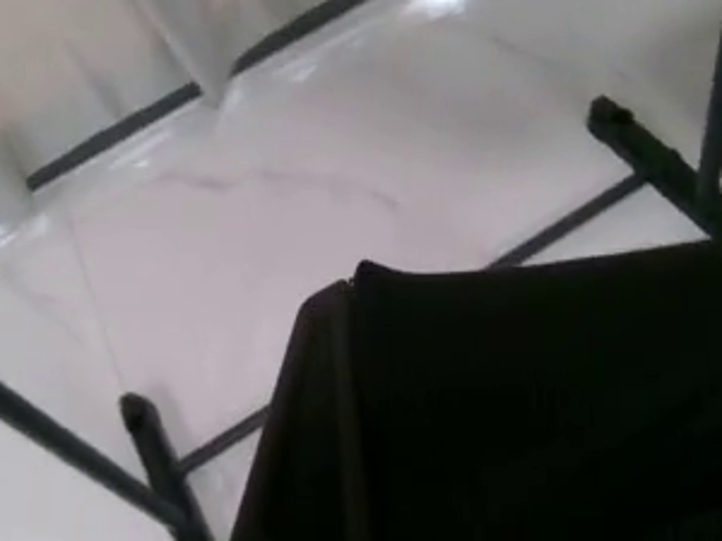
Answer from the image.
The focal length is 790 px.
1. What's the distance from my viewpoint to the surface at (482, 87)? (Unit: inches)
45.8 inches.
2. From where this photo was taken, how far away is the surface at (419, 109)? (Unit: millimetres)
1170 millimetres.
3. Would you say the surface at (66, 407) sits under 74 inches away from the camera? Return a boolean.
True
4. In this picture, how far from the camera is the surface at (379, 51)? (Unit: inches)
49.8 inches.
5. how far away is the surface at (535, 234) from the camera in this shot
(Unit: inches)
39.4 inches.
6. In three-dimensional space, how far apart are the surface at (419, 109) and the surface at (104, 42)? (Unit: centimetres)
49.5 centimetres.
